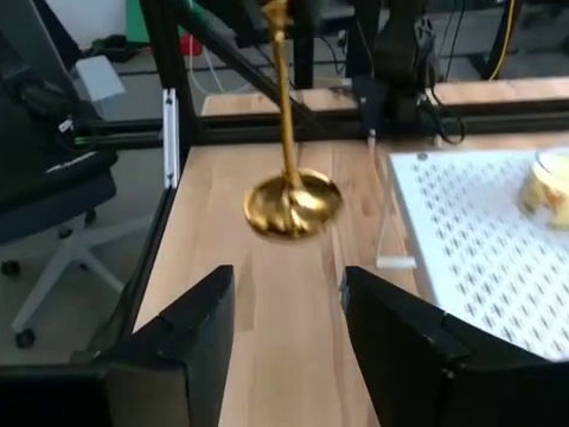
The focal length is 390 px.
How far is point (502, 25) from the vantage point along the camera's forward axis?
2317mm

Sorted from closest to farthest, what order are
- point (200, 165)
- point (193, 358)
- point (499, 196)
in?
1. point (193, 358)
2. point (499, 196)
3. point (200, 165)

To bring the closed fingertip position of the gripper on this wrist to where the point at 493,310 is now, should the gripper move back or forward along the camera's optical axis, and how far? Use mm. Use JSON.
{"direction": "forward", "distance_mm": 138}

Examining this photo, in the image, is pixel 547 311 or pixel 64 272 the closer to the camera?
pixel 547 311

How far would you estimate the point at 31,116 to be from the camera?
0.640 meters

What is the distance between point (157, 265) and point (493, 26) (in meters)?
3.437

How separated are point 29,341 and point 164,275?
1130 millimetres

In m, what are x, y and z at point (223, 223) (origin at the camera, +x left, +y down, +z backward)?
(0.086, 0.014, -0.534)

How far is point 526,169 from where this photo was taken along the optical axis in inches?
13.70

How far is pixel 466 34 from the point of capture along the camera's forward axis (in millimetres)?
2969

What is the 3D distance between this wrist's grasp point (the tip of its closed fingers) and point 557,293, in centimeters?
22.7

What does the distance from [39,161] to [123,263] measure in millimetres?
549

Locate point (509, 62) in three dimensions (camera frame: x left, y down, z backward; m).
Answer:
(-1.488, -1.006, -2.658)

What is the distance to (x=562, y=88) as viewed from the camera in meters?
0.746

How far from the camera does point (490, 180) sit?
0.339 m

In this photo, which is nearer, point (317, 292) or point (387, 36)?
point (317, 292)

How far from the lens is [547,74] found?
8.234 ft

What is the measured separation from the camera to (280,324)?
41.8 centimetres

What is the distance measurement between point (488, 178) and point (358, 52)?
2.747 ft

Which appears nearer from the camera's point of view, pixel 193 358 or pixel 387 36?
pixel 193 358

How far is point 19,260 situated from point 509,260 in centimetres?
181.3

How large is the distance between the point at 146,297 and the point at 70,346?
1049 millimetres

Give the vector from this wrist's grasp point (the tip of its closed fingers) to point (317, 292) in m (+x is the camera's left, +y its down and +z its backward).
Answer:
(-0.034, 0.072, -0.337)

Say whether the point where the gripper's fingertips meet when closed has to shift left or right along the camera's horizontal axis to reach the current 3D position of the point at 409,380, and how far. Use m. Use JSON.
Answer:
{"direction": "right", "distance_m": 0.020}

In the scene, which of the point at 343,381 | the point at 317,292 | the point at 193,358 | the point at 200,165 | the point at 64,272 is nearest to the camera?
the point at 193,358

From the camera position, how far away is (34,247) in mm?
1598

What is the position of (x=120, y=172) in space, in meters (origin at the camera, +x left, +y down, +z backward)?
(0.870, -0.216, -1.974)
